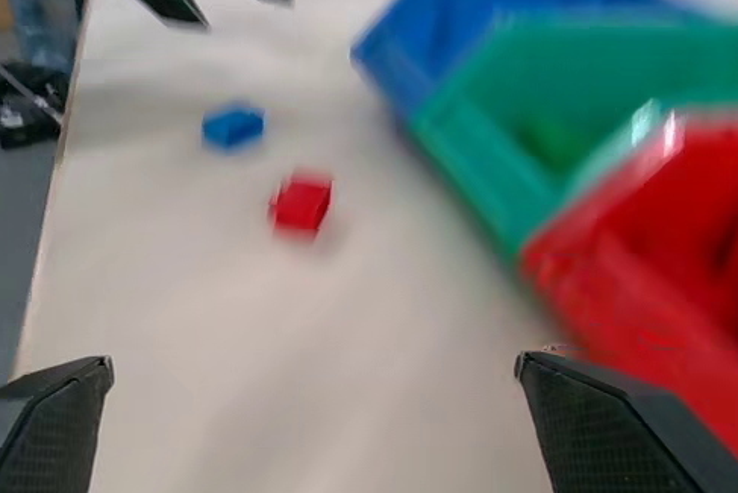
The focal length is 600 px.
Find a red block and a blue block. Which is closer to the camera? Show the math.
Red block: at (300, 205), depth: about 27.3 cm
Blue block: at (235, 125), depth: about 33.5 cm
Depths: 27.3 < 33.5
Answer: red block
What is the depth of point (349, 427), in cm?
19.1
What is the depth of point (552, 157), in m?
0.276
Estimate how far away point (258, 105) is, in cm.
39.2
